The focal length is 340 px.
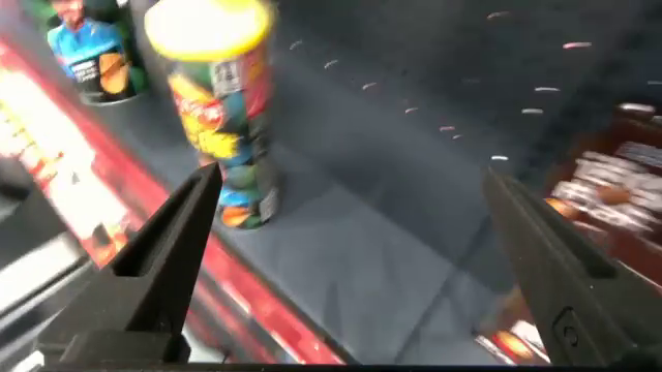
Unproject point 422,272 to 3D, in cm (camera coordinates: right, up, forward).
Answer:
(9.5, -8.9, 34.5)

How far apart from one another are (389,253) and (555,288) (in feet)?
0.907

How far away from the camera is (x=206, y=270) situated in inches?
13.69

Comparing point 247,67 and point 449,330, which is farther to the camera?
point 449,330

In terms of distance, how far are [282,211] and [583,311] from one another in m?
0.318

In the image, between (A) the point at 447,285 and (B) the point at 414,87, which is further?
(B) the point at 414,87

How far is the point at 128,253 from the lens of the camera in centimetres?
8.1

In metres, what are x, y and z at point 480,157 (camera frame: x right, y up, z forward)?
(0.196, 0.036, 0.438)

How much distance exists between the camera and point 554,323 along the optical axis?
8.3 cm

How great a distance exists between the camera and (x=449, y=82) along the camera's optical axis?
432 mm

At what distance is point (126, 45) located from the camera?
0.342 meters

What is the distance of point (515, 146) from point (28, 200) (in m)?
0.648

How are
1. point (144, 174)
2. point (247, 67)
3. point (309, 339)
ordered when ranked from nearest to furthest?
point (247, 67) → point (309, 339) → point (144, 174)

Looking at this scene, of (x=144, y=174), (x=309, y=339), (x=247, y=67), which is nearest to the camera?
(x=247, y=67)

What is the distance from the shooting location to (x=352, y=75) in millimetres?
500

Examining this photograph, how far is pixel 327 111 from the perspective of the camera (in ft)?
1.544

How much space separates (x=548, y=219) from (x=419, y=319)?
0.252 meters

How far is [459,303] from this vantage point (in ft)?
1.075

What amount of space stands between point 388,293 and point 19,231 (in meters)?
0.472

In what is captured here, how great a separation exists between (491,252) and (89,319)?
0.374 metres

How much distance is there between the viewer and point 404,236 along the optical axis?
14.52 inches

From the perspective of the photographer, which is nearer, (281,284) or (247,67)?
(247,67)

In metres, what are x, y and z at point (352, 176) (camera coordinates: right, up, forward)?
(0.028, 0.011, 0.412)
